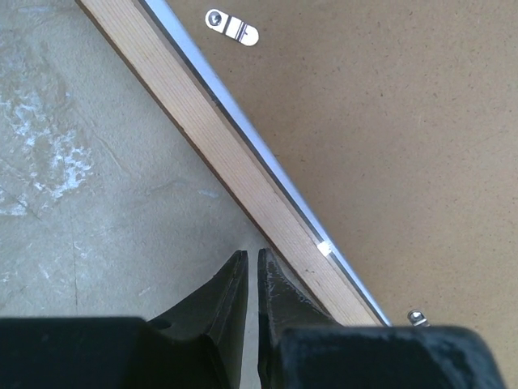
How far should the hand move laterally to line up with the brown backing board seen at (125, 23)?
Left by 4.6 cm

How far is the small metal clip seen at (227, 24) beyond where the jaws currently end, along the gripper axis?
6.8 cm

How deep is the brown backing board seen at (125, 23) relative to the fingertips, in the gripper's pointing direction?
5.1 cm

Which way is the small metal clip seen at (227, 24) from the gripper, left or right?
Left

